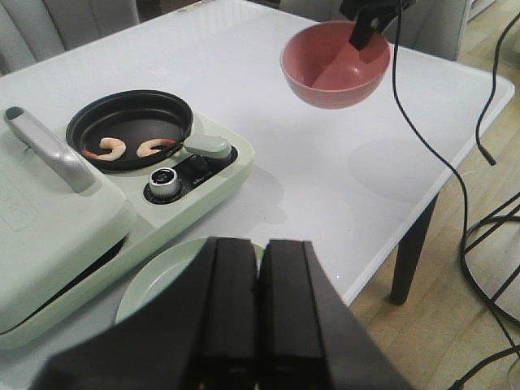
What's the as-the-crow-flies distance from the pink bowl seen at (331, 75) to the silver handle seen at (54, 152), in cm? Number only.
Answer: 34.6
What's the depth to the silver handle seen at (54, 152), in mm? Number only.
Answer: 381
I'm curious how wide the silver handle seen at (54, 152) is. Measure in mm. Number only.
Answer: 23
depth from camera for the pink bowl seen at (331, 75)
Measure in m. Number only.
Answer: 0.534
